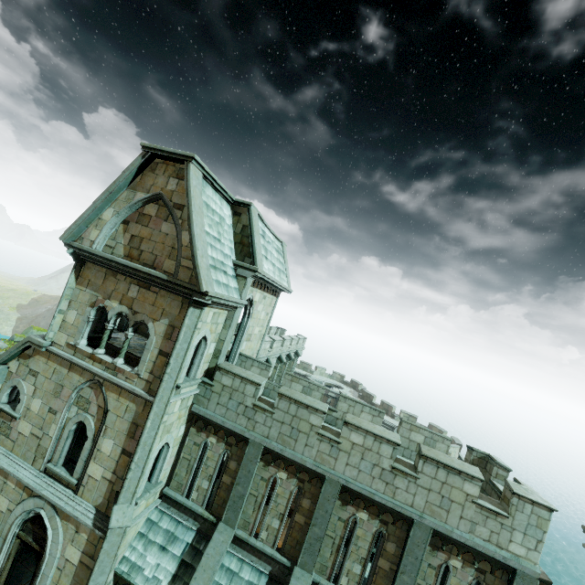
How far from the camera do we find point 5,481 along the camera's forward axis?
11.0 meters

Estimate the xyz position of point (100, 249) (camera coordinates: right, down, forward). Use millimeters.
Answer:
(-7549, -1704, 11477)

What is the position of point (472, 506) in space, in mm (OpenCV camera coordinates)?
(6002, 7162, 9773)

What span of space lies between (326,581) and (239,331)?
10512 millimetres

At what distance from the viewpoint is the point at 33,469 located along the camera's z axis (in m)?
10.9

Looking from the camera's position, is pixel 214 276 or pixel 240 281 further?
pixel 240 281

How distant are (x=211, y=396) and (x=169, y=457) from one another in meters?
3.01

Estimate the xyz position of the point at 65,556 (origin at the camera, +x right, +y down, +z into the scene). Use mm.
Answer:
(-7778, 9030, 10016)

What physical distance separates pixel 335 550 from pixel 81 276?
14.3 m

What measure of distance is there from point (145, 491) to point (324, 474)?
22.4ft

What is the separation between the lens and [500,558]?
9383mm

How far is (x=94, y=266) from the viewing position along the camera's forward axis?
1170cm

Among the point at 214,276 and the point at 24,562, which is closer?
the point at 214,276

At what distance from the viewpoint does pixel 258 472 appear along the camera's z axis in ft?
38.2

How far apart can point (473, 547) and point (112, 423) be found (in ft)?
42.6

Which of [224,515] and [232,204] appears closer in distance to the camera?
[224,515]

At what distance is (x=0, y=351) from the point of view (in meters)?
39.7

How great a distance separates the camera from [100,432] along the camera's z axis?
1059cm

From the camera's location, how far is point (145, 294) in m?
11.0

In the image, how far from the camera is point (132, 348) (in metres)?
14.4

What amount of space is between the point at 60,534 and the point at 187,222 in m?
11.7
